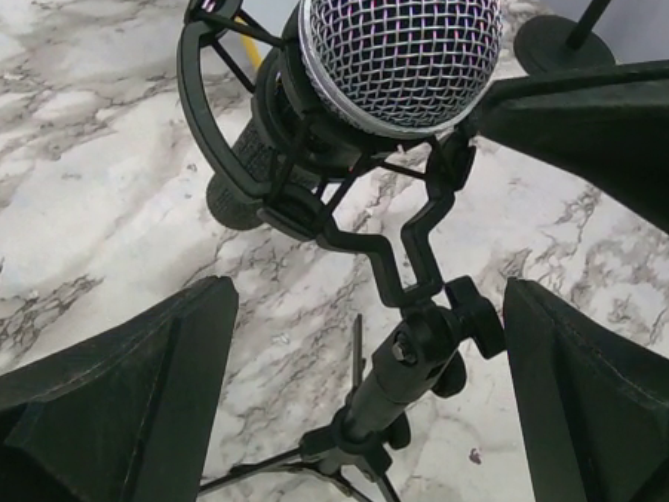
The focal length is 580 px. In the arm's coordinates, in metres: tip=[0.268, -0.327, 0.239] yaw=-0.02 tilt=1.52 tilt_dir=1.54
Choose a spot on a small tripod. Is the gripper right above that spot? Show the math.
Small tripod: pixel (420, 360)
Where the gripper would land: (274, 486)
Offset right in the image ≈ 0.025 m
Offset up in the image ≈ -0.001 m
Image right, in the arm's axes = (cos(yaw), sin(yaw)) = (cos(-0.02), sin(-0.02)) = (1.000, -0.020)
Image up, in the arm's axes = (-sin(yaw), cos(yaw)) = (0.020, 1.000)
Move = offset right × image right + offset up × image up = 0.025 × (1.000, -0.020) + (-0.001) × (0.020, 1.000) = (0.025, -0.002) m
Goal = tip + move = (0.268, -0.327) + (0.025, -0.002) = (0.293, -0.329) m
Distance to move = √(0.025² + (-0.002)²) = 0.025 m
Lined up (within 0.02 m)? 0.025 ≥ 0.02, so no
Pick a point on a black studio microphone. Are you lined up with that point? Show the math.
Black studio microphone: pixel (396, 27)
Where the gripper would land: (274, 486)
Offset right in the image ≈ -0.007 m (measured parallel to the ground, though from here the point appears right of the landing spot)
Offset up in the image ≈ 0.040 m
Image right, in the arm's axes = (cos(yaw), sin(yaw)) = (cos(-0.02), sin(-0.02)) = (1.000, -0.020)
Image up, in the arm's axes = (-sin(yaw), cos(yaw)) = (0.020, 1.000)
Move = offset right × image right + offset up × image up = -0.007 × (1.000, -0.020) + 0.040 × (0.020, 1.000) = (-0.006, 0.040) m
Goal = tip + move = (0.268, -0.327) + (-0.006, 0.040) = (0.262, -0.287) m
Distance to move = √((-0.006)² + 0.040²) = 0.040 m
Lined up (within 0.02 m)? 0.040 ≥ 0.02, so no
